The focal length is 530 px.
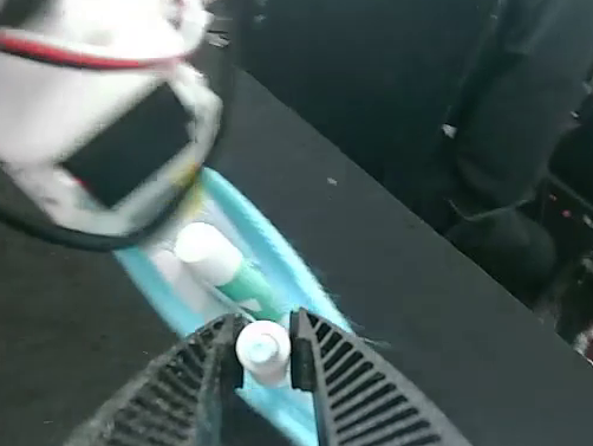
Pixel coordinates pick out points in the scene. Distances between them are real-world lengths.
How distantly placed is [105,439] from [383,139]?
610 millimetres

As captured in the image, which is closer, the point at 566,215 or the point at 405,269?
the point at 405,269

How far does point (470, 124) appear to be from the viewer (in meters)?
0.686

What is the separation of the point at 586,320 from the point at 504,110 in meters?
0.760

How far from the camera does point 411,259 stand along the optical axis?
0.438 m

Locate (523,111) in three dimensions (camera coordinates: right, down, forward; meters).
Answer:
(0.273, -0.133, 0.646)

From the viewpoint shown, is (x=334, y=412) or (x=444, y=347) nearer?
(x=334, y=412)

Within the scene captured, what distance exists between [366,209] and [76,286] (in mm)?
248

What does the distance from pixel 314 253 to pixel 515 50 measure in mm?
389

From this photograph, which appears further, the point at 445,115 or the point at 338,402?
the point at 445,115

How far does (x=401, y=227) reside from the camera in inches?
18.22

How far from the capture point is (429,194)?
73.9cm

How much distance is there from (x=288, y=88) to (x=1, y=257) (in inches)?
19.03

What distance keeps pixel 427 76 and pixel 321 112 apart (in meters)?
0.161

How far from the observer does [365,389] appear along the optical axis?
99mm

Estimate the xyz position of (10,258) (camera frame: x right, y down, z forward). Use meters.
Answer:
(-0.159, 0.020, 0.300)

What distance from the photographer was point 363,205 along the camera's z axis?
1.528ft

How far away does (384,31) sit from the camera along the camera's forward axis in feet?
1.944

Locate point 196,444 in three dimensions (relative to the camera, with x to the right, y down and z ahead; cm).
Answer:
(-1.6, 3.6, 8.8)

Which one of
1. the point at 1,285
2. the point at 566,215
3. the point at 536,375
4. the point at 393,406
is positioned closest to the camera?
the point at 393,406

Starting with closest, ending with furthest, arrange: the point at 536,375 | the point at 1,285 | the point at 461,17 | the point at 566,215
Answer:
the point at 1,285 < the point at 536,375 < the point at 461,17 < the point at 566,215

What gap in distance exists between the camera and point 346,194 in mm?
467

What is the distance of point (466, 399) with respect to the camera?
1.173ft
